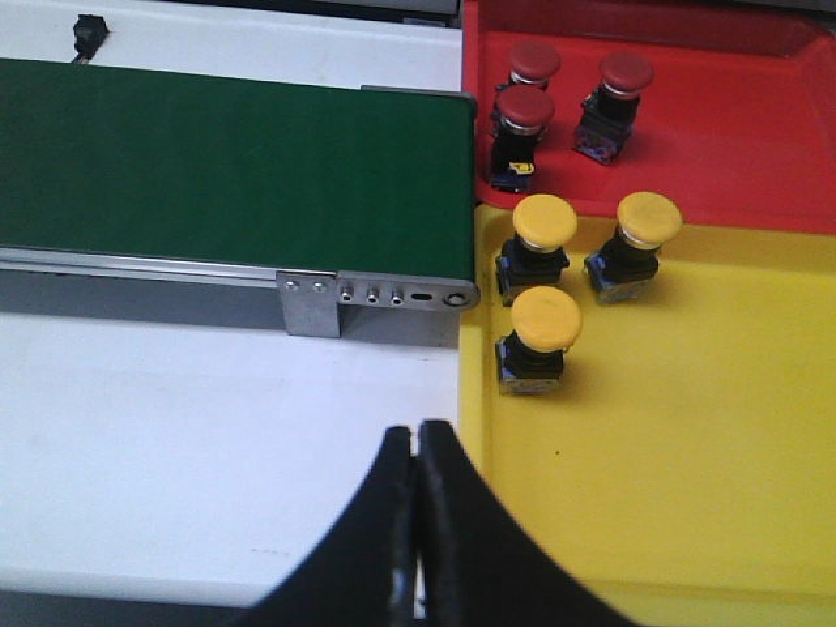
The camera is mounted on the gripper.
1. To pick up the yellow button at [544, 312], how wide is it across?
36 millimeters.
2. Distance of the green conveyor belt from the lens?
385 millimeters.
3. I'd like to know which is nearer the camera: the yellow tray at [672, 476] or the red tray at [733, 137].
The yellow tray.
